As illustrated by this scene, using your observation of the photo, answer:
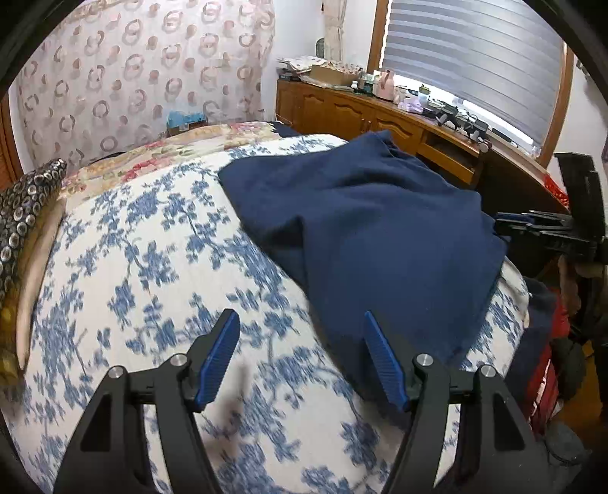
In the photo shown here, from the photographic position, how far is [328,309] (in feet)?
0.501

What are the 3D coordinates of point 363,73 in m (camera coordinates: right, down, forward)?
(0.492, -1.421, 1.407)

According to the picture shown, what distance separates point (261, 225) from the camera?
0.682 feet

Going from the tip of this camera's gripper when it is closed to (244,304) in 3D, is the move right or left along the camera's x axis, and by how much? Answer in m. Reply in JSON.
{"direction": "left", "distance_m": 0.042}

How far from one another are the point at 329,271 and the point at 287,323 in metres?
0.048

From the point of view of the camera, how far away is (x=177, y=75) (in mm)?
1243

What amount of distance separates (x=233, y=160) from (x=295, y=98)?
5.991 ft

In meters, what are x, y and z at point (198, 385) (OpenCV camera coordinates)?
(-0.034, 0.044, 0.062)

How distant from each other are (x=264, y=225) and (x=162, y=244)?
10.3 centimetres

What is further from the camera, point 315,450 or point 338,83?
point 338,83

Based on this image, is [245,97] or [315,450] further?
[245,97]

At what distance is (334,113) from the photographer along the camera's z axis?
144.7 centimetres

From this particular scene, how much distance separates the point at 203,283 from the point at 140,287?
0.059 m

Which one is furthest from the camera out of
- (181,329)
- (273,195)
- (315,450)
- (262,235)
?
(273,195)

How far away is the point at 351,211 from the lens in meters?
0.202

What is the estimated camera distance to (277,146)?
14.66 inches

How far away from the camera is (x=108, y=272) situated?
0.166 m

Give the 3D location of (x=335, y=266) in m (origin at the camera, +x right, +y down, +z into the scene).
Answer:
(0.025, 0.011, 0.171)

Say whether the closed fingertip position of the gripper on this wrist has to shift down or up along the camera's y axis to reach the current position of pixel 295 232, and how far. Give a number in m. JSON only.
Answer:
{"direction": "up", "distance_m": 0.052}

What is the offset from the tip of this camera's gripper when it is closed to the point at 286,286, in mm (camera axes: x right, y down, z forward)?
(-12, -8, 51)

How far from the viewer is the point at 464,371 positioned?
2.56 inches

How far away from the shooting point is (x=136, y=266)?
17.6 cm

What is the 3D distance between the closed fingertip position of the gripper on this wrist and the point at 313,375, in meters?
0.046

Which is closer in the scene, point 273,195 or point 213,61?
point 273,195

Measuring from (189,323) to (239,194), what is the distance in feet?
0.504

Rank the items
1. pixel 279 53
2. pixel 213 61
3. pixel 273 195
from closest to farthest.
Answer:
pixel 273 195 → pixel 213 61 → pixel 279 53

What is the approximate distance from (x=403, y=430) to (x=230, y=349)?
0.124 m
